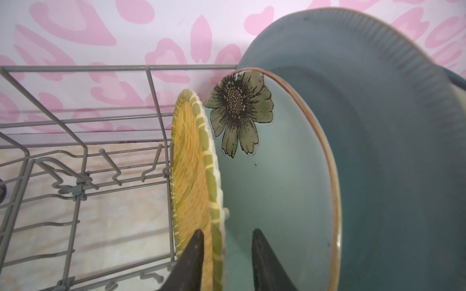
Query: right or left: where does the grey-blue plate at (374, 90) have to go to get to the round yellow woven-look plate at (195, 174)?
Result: left
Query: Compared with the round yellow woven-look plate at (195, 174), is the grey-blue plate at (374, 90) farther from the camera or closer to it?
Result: closer
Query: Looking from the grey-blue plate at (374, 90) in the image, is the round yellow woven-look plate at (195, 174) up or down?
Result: down
